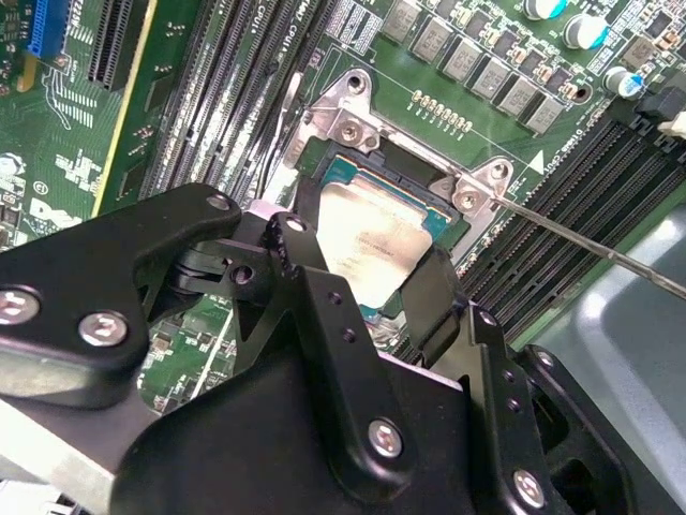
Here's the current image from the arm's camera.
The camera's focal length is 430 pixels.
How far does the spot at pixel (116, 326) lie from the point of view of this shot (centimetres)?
about 6.1 cm
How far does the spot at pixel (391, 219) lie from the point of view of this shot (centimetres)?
about 14.3 cm
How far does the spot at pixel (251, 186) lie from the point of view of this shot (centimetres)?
about 15.1 cm
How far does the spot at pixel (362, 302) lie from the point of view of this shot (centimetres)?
about 16.1 cm
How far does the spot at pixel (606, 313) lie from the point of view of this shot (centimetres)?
about 16.4 cm
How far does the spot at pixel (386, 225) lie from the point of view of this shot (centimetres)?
about 14.4 cm
